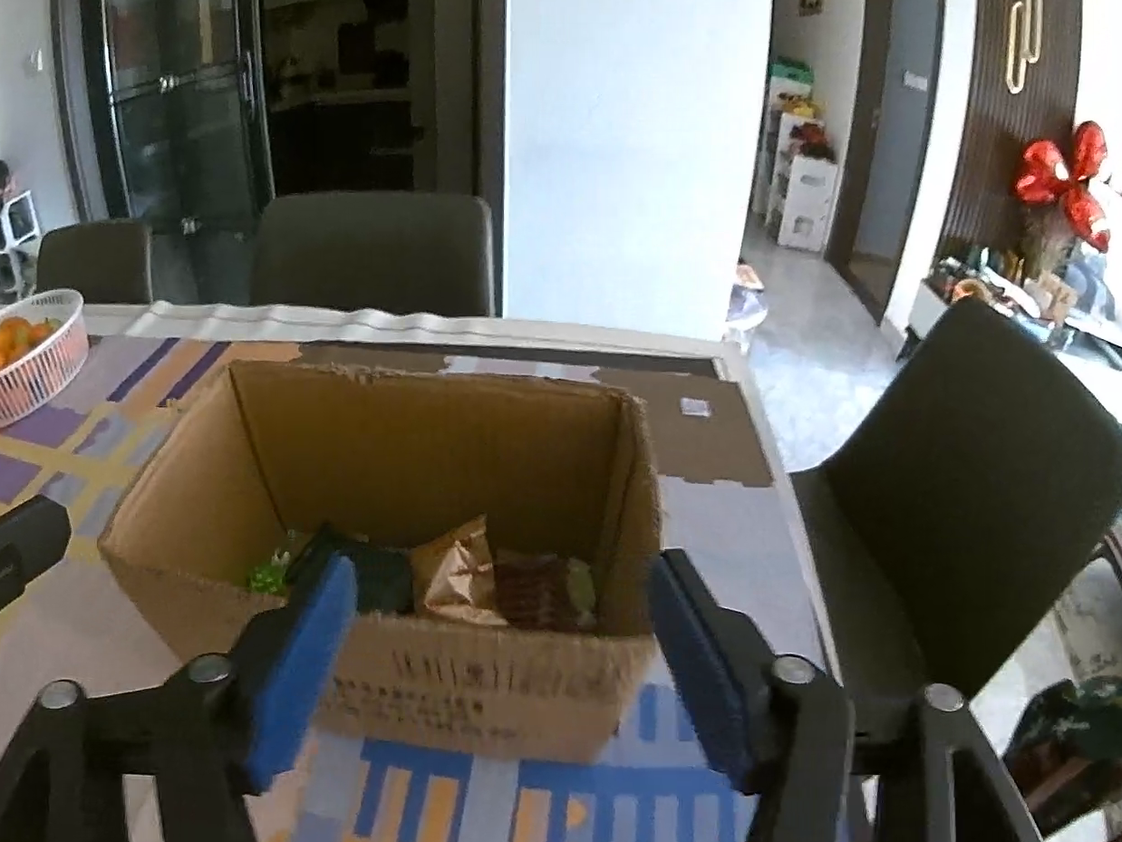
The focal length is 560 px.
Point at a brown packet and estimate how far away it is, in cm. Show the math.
Position in the image: (454, 582)
Endpoints: (415, 587), (493, 571)
Size in pixels = √((493 − 415)² + (587 − 571)²) = 80 px
Real size ≈ 4.2 cm
Distance = focal length × real size ÷ size in pixels = 560 × 4.2 ÷ 80 = 29.4 cm
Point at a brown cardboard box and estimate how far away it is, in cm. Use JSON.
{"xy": [393, 459], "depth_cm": 32.2}
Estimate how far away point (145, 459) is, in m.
0.448
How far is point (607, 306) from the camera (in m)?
1.436
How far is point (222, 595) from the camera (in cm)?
18.0
